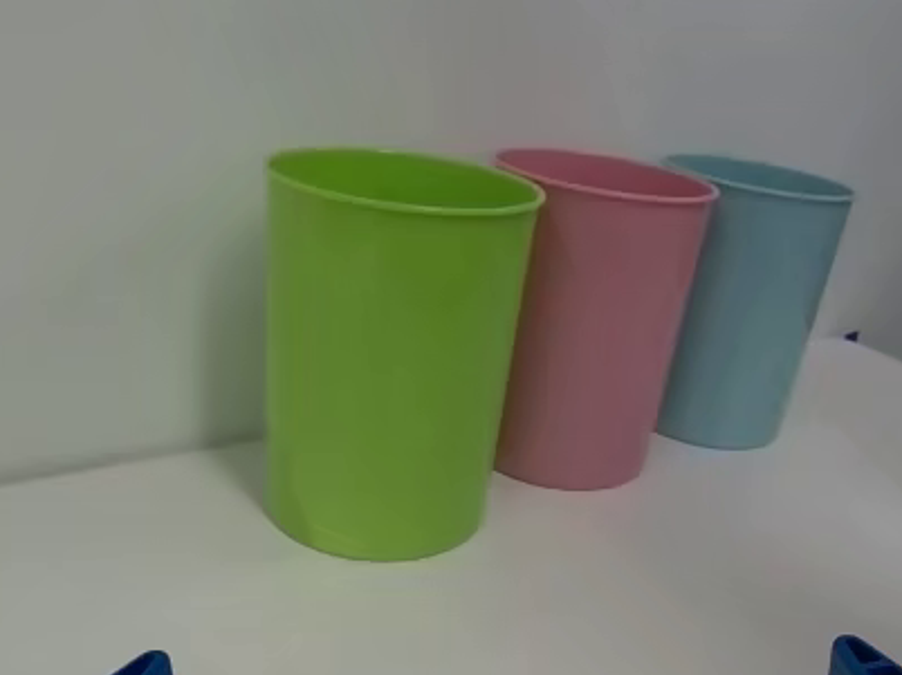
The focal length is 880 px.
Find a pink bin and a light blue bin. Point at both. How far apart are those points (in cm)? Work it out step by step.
Pink bin: at (613, 265), depth ≈ 55.9 cm
Light blue bin: at (766, 261), depth ≈ 66.5 cm
Offset across the image ≈ 13.0 cm
Depth offset = 66.5 − 55.9 = 10.6 cm
Distance = √(offset across the image² + depth offset²) = √(13.0² + 10.6²) = 16.8 cm
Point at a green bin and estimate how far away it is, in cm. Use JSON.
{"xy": [391, 319], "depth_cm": 45.3}
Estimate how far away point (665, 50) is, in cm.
70.7
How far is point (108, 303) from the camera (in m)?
0.537
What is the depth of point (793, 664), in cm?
49.3
